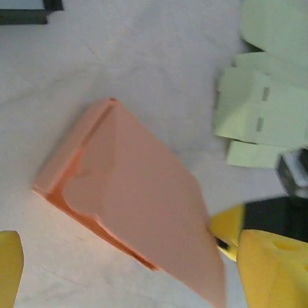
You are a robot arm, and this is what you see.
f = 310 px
Would the hand remain short of the box seen at x=132, y=200 following a 6 cm forward move along its axis? Yes or no?
Yes.
Give the lateral move that would center the gripper on the box seen at x=132, y=200.
0.3 cm to the right.
